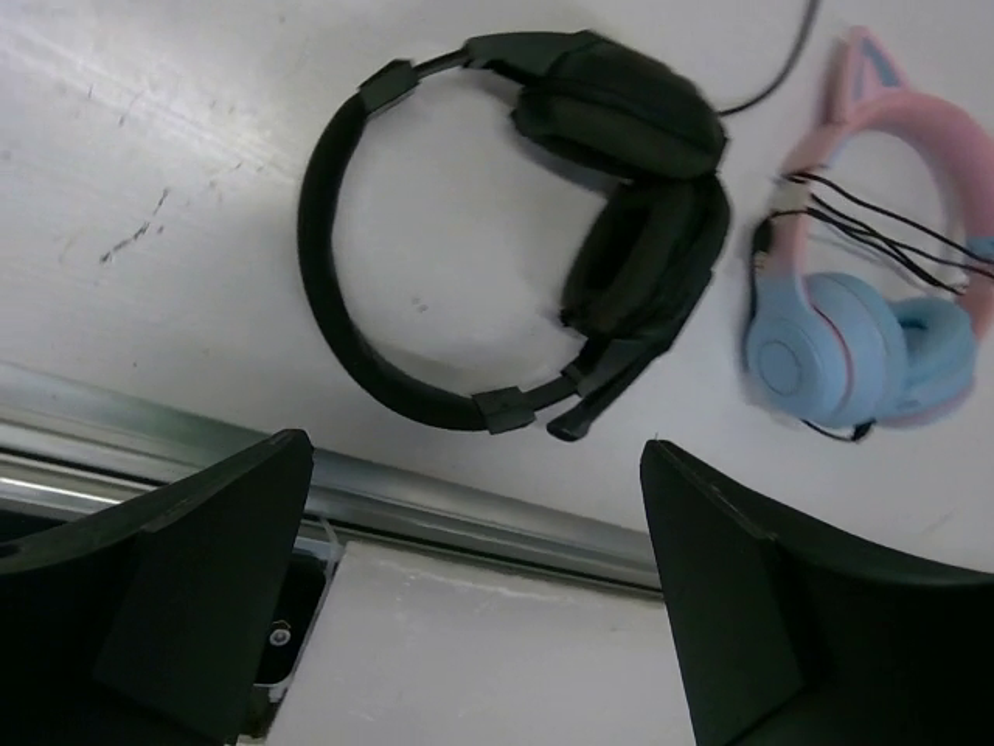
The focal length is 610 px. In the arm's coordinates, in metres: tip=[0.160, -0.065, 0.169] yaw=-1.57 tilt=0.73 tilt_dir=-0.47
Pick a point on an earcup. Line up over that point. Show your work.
Earcup: pixel (609, 109)
Where the gripper would land: (369, 346)
Error right in the image ~ 0.093 m
Error up in the image ~ 0.099 m
Image right, in the arm's axes = (cos(yaw), sin(yaw)) = (cos(-1.57), sin(-1.57)) = (0.001, -1.000)
Image up, in the arm's axes = (-sin(yaw), cos(yaw)) = (1.000, 0.001)
Move = error right * image right + error up * image up = 0.093 * (0.001, -1.000) + 0.099 * (1.000, 0.001) = (0.099, -0.093) m
Target = tip + move = (0.160, -0.065) + (0.099, -0.093) = (0.259, -0.158) m
Distance to move = sqrt(0.099**2 + (-0.093)**2) = 0.136 m
Lined up before the move (within 0.02 m)? 0.136 >= 0.02, so no
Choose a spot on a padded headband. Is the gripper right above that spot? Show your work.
Padded headband: pixel (875, 97)
Where the gripper would land: (369, 346)
Error right in the image ~ 0.285 m
Error up in the image ~ 0.125 m
Image right, in the arm's axes = (cos(yaw), sin(yaw)) = (cos(-1.57), sin(-1.57)) = (0.001, -1.000)
Image up, in the arm's axes = (-sin(yaw), cos(yaw)) = (1.000, 0.001)
Move = error right * image right + error up * image up = 0.285 * (0.001, -1.000) + 0.125 * (1.000, 0.001) = (0.125, -0.285) m
Target = tip + move = (0.160, -0.065) + (0.125, -0.285) = (0.285, -0.350) m
Distance to move = sqrt(0.125**2 + (-0.285)**2) = 0.311 m
Lined up (within 0.02 m)? 0.311 >= 0.02, so no
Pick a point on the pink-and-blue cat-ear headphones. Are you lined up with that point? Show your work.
Pink-and-blue cat-ear headphones: pixel (841, 356)
Where the gripper would land: (369, 346)
Error right in the image ~ 0.233 m
Error up in the image ~ -0.011 m
Image right, in the arm's axes = (cos(yaw), sin(yaw)) = (cos(-1.57), sin(-1.57)) = (0.001, -1.000)
Image up, in the arm's axes = (-sin(yaw), cos(yaw)) = (1.000, 0.001)
Move = error right * image right + error up * image up = 0.233 * (0.001, -1.000) + (-0.011) * (1.000, 0.001) = (-0.011, -0.233) m
Target = tip + move = (0.160, -0.065) + (-0.011, -0.233) = (0.149, -0.298) m
Distance to move = sqrt((-0.011)**2 + (-0.233)**2) = 0.233 m
Lined up (within 0.02 m)? 0.233 >= 0.02, so no
